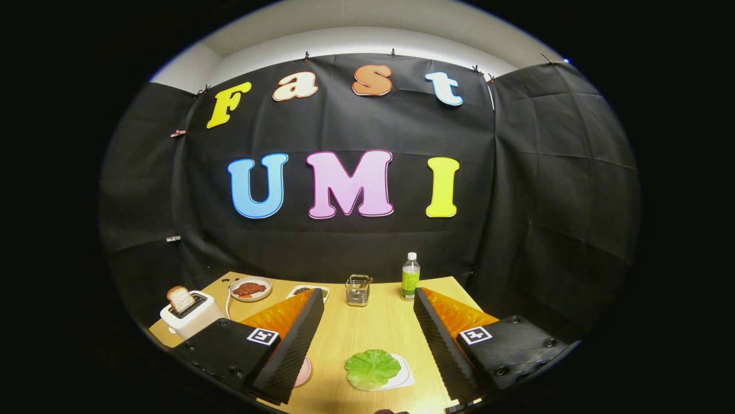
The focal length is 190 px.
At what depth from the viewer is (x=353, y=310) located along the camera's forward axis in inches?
21.83

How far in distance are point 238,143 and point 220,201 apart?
34.1 centimetres

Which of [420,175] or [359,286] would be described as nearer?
[359,286]

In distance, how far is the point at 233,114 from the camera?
0.649m

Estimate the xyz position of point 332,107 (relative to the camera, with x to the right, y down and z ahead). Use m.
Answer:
(-0.178, -0.548, 0.698)

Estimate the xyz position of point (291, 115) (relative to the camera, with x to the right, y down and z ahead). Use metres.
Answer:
(-0.369, -0.520, 0.689)

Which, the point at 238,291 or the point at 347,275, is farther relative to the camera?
the point at 347,275

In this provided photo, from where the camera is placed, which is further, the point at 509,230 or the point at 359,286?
the point at 509,230

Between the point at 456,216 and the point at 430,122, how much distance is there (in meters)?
0.529

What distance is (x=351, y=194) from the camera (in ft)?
2.507

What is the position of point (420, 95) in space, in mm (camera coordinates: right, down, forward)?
(231, -665, 724)

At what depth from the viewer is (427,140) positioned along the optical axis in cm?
76.5

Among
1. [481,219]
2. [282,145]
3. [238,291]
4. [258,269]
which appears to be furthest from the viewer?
[481,219]

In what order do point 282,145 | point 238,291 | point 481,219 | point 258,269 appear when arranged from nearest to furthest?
point 238,291
point 282,145
point 258,269
point 481,219

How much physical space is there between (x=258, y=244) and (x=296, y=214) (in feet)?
0.886

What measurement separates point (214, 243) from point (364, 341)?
93.7 centimetres

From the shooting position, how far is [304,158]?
2.380 ft

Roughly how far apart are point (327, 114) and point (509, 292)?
131.9cm

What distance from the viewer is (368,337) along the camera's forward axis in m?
0.414

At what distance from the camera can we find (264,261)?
776 mm

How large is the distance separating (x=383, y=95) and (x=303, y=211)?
71.5 centimetres

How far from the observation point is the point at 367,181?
763 mm

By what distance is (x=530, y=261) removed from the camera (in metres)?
0.618
